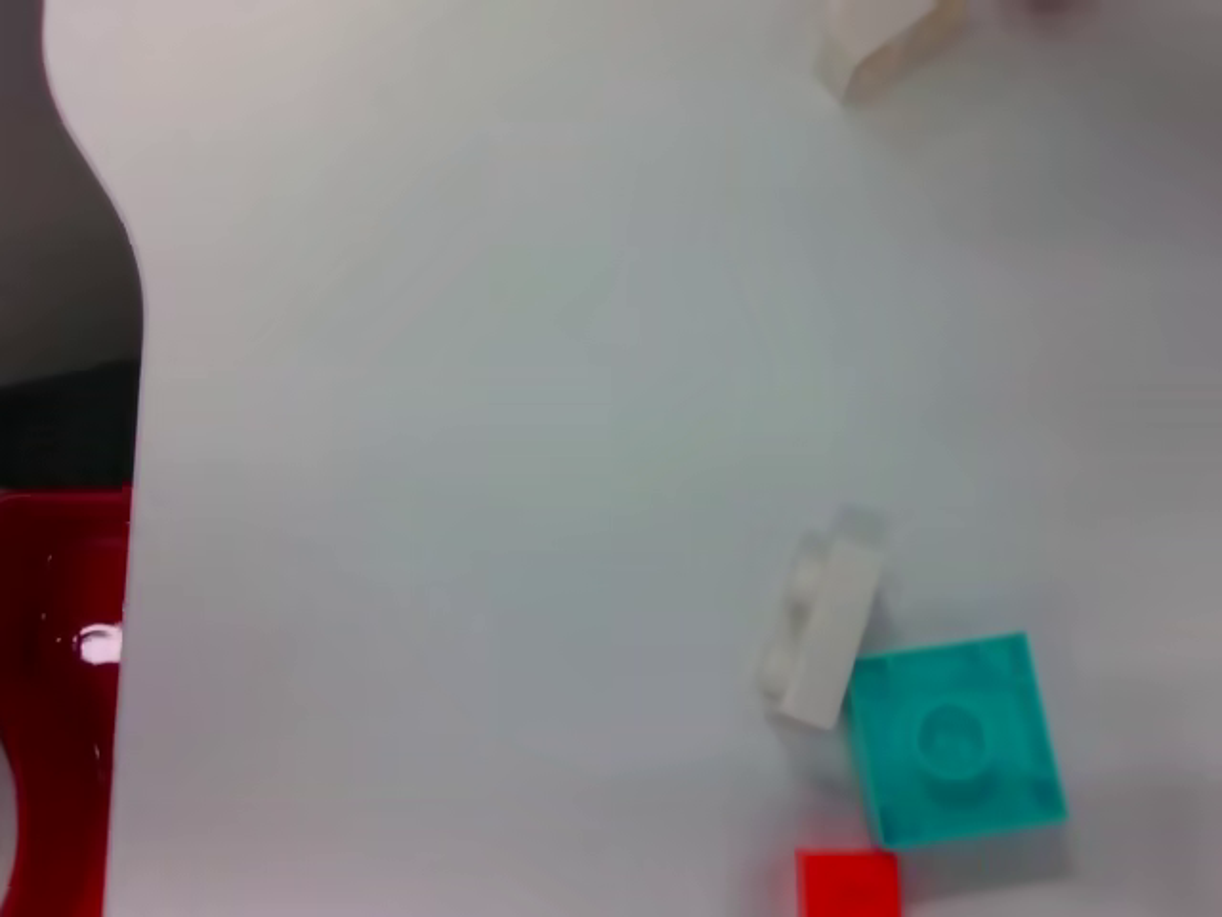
The studded teal block at x=955, y=742 is at a depth of 20 centimetres.
To fit around the studded teal block at x=955, y=742, the fingers should spread 3 centimetres.
